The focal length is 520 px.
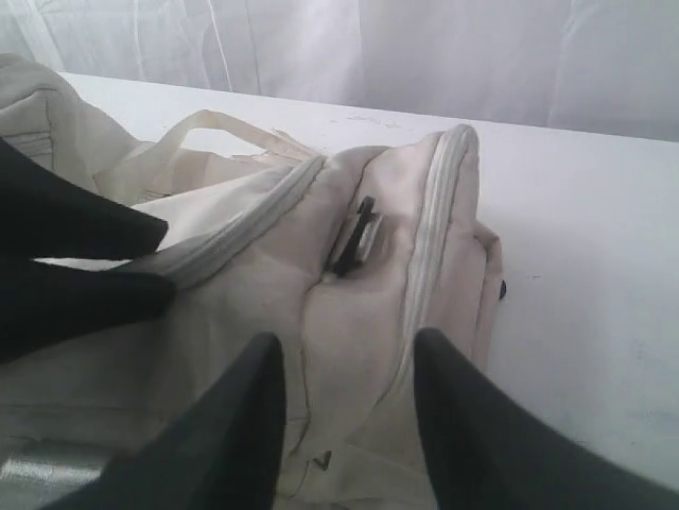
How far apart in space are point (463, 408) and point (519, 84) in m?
0.66

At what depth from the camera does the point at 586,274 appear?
1.456ft

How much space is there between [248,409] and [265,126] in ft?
2.07

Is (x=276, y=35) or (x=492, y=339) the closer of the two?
(x=492, y=339)

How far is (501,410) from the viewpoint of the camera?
82mm

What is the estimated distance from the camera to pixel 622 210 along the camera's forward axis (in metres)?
0.51

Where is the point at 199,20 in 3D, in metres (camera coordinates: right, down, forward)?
(-0.218, -0.336, 0.829)

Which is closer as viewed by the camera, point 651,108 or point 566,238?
point 566,238

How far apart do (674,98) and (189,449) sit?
2.310ft

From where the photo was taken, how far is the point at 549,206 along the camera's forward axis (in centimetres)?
51.7

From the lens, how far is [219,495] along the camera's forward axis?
0.219 ft

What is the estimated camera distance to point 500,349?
392 millimetres

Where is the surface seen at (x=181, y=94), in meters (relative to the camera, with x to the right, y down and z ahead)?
(-0.235, -0.211, 0.790)

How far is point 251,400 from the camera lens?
0.09m

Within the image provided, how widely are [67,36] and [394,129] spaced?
0.69m

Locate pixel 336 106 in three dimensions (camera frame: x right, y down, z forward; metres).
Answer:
(-0.002, -0.175, 0.719)

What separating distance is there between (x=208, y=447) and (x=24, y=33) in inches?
46.26

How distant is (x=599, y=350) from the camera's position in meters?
0.39

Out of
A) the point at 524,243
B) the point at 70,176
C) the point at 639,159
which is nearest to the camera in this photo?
the point at 70,176

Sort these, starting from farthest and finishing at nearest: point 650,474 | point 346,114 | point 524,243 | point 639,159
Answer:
point 346,114 > point 639,159 > point 524,243 > point 650,474

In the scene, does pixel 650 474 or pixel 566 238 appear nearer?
pixel 650 474

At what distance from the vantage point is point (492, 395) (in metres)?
0.09

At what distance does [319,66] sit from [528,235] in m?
0.42
